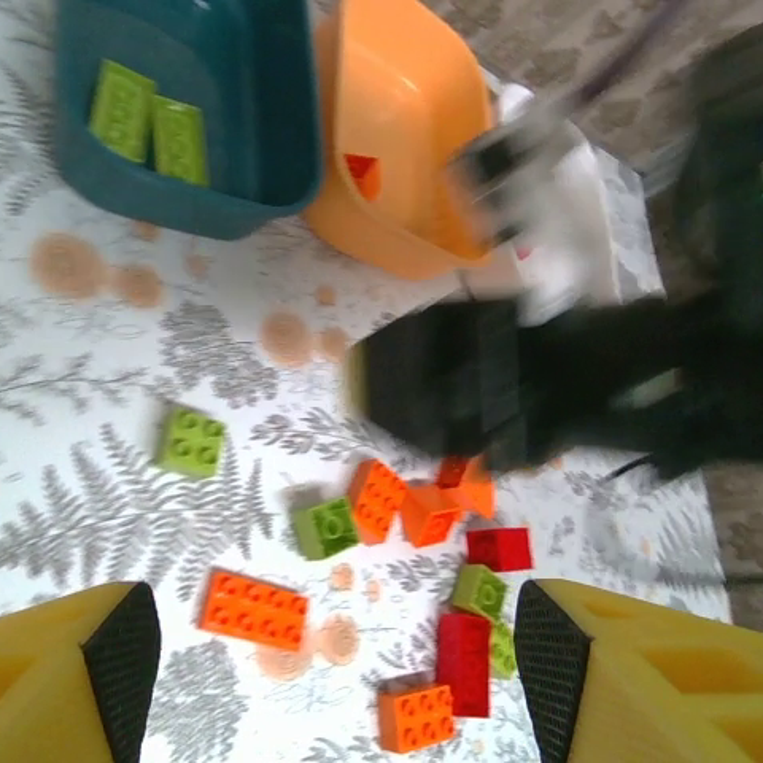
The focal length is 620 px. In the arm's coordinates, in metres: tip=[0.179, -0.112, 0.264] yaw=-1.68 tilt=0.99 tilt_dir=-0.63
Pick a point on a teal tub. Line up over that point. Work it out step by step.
Teal tub: at (193, 96)
Spot straight below the gripper: (3, 613)
Gap right in the image ≈ 0.065 m
Gap up in the image ≈ 0.338 m
Image right, in the arm's axes = (cos(yaw), sin(yaw)) = (cos(-1.68), sin(-1.68)) = (-0.109, -0.994)
Image up, in the arm's axes = (-sin(yaw), cos(yaw)) = (0.994, -0.109)
Move = gap right × image right + gap up × image up = 0.065 × (-0.109, -0.994) + 0.338 × (0.994, -0.109) = (0.329, -0.101) m
New position = tip + move = (0.179, -0.112) + (0.329, -0.101) = (0.508, -0.213) m
Distance to move = √(0.329² + (-0.101)²) = 0.344 m
Lined up already (within 0.02 m)? 0.344 ≥ 0.02, so no
